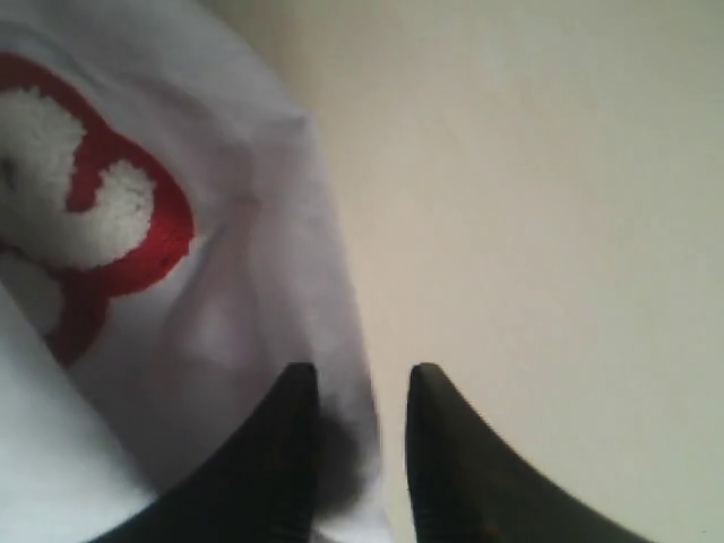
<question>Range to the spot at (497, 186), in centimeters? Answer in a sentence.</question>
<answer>Relative to the camera, the spot at (497, 186) sits at a depth of 16 cm.</answer>
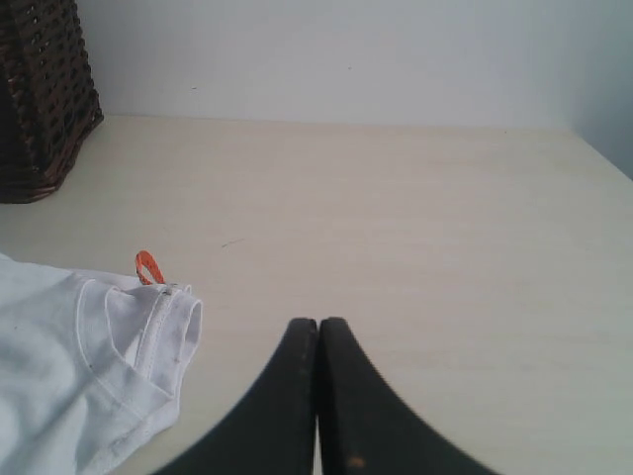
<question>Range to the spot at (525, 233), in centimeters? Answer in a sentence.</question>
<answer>Relative to the camera, the spot at (525, 233) sits at a depth of 49 cm.</answer>
